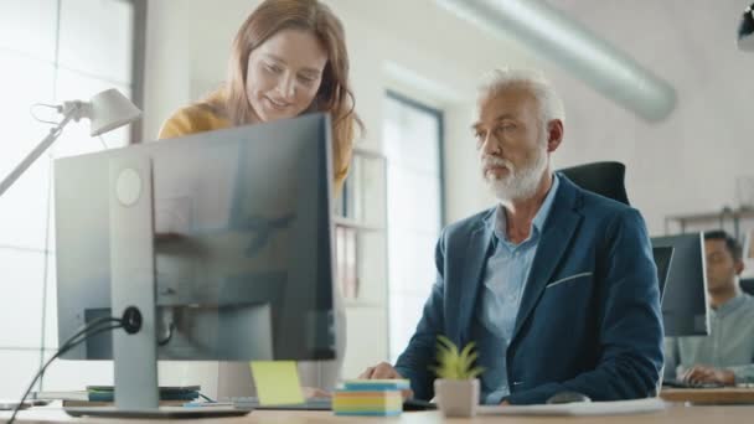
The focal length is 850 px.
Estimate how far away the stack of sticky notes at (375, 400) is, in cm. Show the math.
Edges: (331, 399), (403, 398)
Actual size ≈ 10.6 cm
Size in pixels = √((403 − 331)² + (399 − 398)²) = 72 px
Depth = focal length × actual size / size in pixels = 850 × 10.6 / 72 = 125.1 cm
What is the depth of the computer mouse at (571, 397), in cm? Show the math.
Edges: (546, 402), (590, 398)
Actual size ≈ 6.8 cm
Size in pixels = √((590 − 546)² + (402 − 398)²) = 44 px
Depth = focal length × actual size / size in pixels = 850 × 6.8 / 44 = 131.4 cm
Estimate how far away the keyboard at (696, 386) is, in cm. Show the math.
Edges: (662, 381), (724, 386)
Actual size ≈ 22.0 cm
Size in pixels = √((724 − 662)² + (386 − 381)²) = 62 px
Depth = focal length × actual size / size in pixels = 850 × 22.0 / 62 = 301.6 cm
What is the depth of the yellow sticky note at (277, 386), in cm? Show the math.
Edges: (254, 384), (301, 384)
Actual size ≈ 6.8 cm
Size in pixels = 301 − 254 = 47 px
Depth = focal length × actual size / size in pixels = 850 × 6.8 / 47 = 123.0 cm
